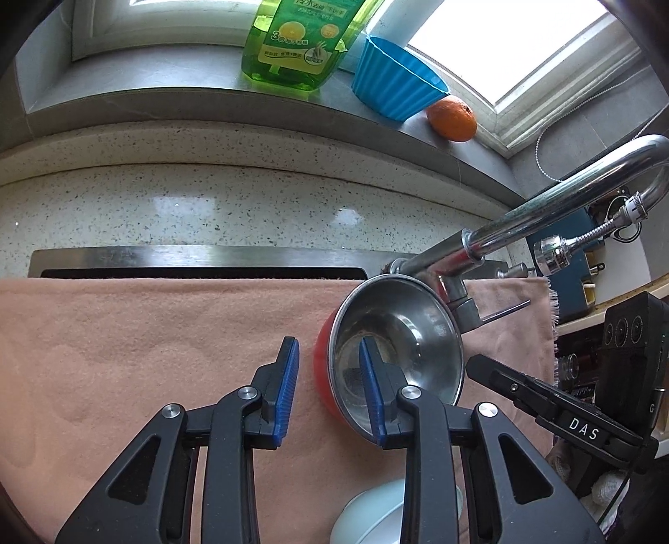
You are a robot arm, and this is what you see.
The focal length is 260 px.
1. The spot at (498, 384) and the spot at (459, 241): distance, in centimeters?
12 cm
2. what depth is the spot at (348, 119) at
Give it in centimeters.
22 cm
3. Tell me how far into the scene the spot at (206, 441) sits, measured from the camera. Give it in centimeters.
6 cm
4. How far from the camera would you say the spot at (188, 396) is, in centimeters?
13 cm
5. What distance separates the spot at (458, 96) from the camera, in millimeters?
331 mm
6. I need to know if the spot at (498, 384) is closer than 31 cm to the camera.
yes
